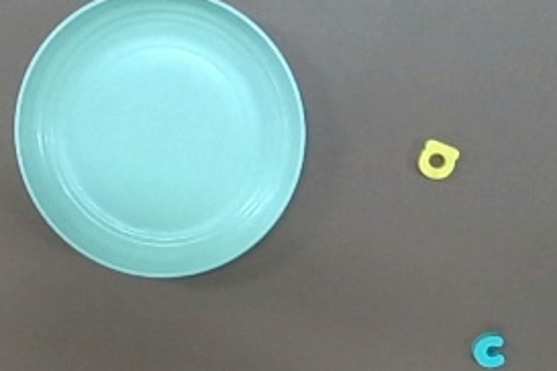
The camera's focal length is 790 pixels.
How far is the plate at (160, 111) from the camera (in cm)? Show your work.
Real size ~ 19.7 cm
Edges: (15, 131), (305, 131)
Apparent size = 305 - 15 = 290 px
Distance = focal length * real size / apparent size = 790 * 19.7 / 290 = 53.7 cm
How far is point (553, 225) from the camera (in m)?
0.556
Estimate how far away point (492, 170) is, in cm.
55.0
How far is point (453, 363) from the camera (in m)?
0.584
